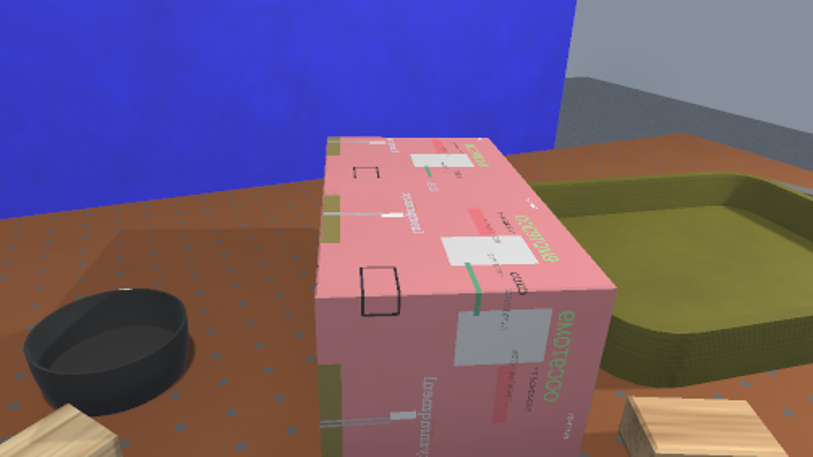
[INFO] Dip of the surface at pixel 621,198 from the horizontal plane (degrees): 90
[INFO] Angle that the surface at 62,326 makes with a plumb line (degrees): 4
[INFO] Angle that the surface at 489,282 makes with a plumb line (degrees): 88
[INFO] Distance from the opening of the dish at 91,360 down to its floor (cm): 2.1
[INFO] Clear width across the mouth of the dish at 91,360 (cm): 6.5
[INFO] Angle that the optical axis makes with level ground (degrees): 26
